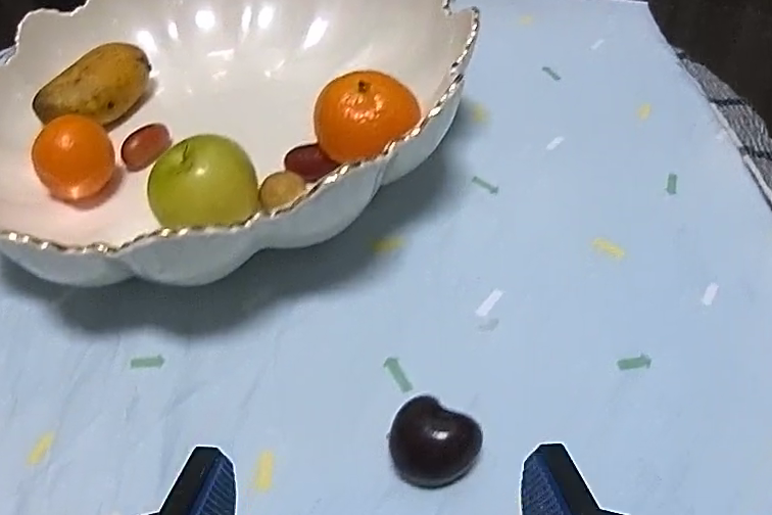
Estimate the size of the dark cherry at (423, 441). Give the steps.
True size ≈ 2.9 cm
Edge pixels: (391, 424), (471, 467)
Apparent size = sqrt((471 - 391)^2 + (467 - 424)^2) = 91 px
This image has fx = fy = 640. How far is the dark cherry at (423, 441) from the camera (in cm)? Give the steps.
Depth = focal length * true size / apparent size = 640 * 2.9 / 91 = 20.4 cm
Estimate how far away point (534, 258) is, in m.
0.264
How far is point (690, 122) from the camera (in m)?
0.311
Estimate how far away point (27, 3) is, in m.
0.588
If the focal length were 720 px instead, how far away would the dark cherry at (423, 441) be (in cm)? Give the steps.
Depth = focal length * true size / apparent size = 720 * 2.9 / 91 = 22.9 cm
